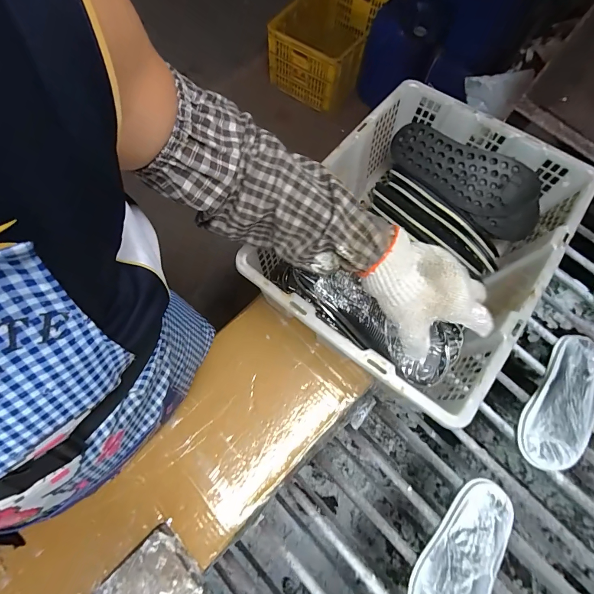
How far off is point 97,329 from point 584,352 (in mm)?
779

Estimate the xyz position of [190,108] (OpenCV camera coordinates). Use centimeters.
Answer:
(-8.3, -14.7, 25.7)

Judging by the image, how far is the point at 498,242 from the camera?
663mm

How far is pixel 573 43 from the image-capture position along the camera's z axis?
0.49 m

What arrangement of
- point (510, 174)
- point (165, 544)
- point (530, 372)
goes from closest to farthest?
1. point (165, 544)
2. point (510, 174)
3. point (530, 372)

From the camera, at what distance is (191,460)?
528 mm

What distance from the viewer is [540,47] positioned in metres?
0.94

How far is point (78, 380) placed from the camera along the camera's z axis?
0.23 meters

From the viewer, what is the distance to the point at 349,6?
6.900 ft

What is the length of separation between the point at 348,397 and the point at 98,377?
412mm

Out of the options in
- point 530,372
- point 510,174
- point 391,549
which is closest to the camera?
point 510,174

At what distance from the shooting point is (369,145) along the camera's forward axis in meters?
0.63

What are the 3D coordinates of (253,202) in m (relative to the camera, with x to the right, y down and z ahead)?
(-0.046, -0.099, 0.350)

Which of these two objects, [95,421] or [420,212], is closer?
[95,421]

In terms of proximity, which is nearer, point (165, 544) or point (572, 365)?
point (165, 544)

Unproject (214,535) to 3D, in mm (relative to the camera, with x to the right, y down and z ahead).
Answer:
(-118, 339, 500)

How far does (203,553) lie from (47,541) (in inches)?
8.73

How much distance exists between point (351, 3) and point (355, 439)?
2494mm

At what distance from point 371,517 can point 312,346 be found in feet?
0.92

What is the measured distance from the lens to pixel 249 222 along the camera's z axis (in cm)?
36.0

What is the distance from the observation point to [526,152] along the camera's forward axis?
0.59 meters

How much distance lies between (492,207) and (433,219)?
0.10m

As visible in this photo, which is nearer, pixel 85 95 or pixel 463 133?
pixel 85 95
